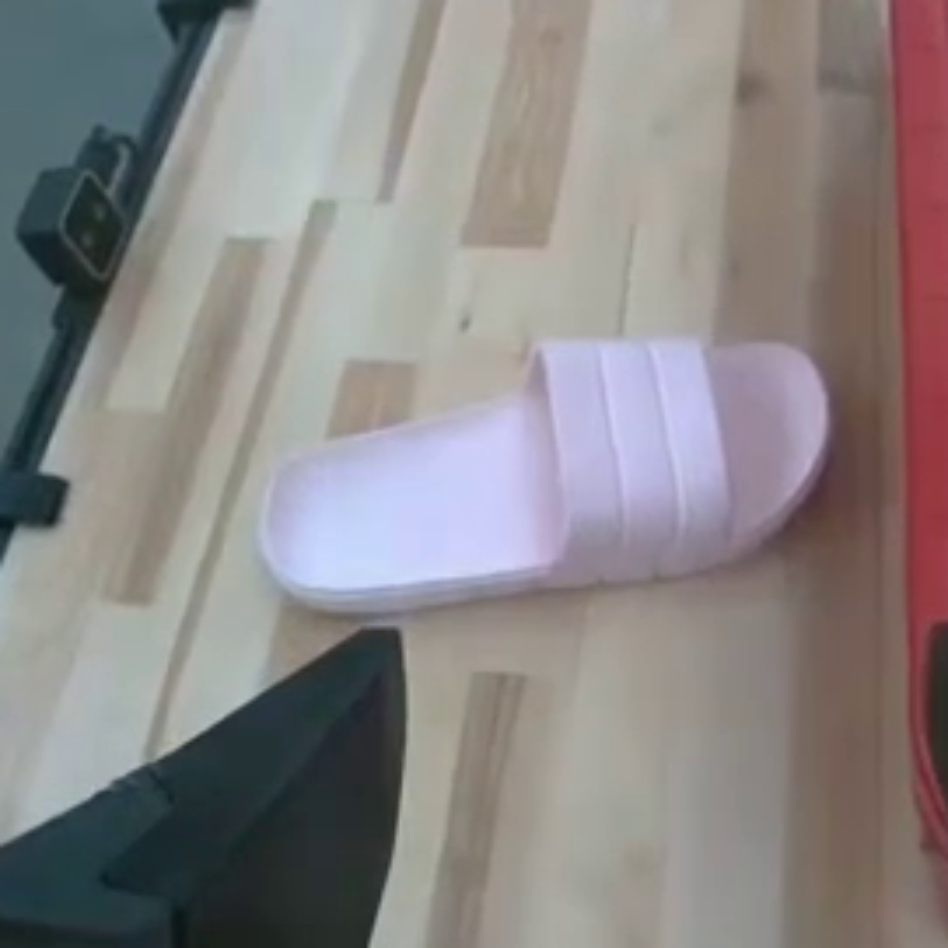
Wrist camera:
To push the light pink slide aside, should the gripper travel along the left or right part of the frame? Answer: right
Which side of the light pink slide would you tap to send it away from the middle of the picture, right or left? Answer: left
